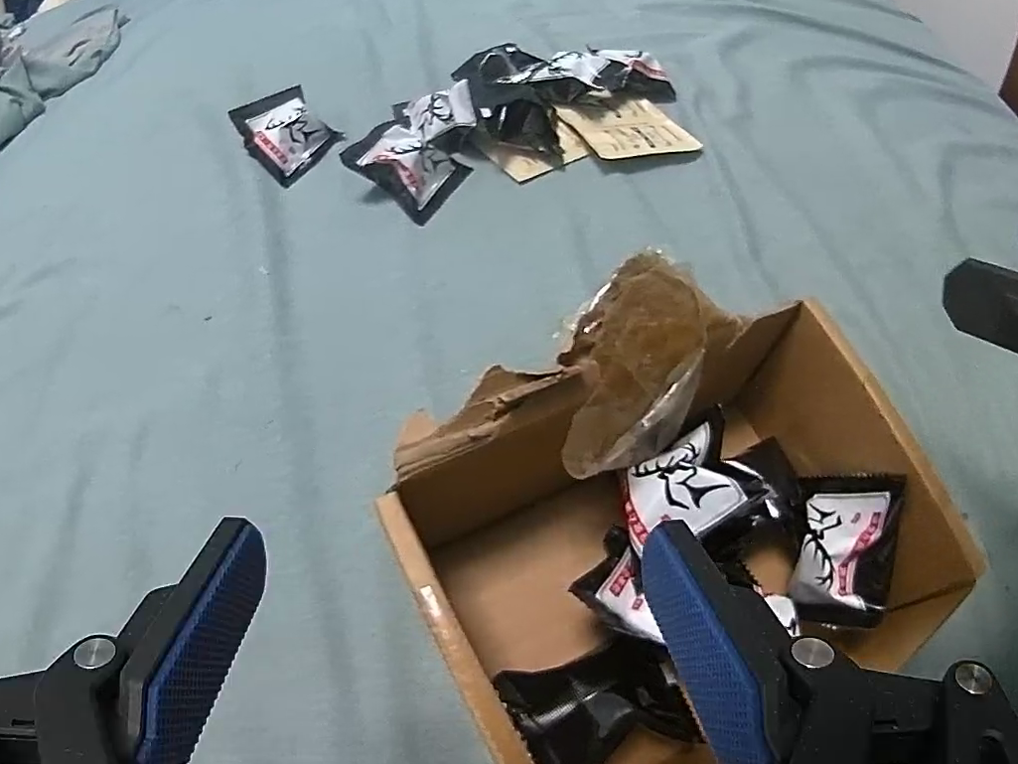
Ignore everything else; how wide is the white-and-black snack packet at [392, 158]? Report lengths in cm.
Best guess: 4 centimeters.
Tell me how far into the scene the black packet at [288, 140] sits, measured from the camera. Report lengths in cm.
It's 37 centimeters away.
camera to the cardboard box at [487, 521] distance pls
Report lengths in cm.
I'd estimate 24 centimeters.
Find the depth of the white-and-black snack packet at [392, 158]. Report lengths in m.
It's about 0.33 meters away.
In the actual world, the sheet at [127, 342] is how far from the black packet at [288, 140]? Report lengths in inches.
Just about 6 inches.
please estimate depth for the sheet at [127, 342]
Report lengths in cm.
Close to 30 centimeters.
